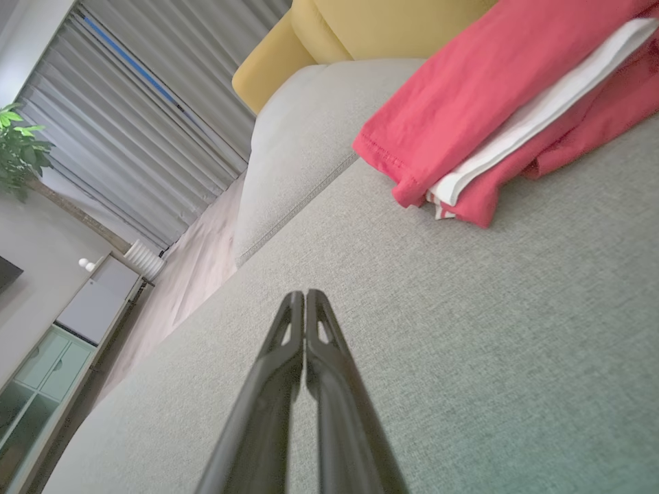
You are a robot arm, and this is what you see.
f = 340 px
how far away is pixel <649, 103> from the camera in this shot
182 millimetres.
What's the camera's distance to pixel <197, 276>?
2162 millimetres.
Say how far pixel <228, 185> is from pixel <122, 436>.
3619 millimetres.
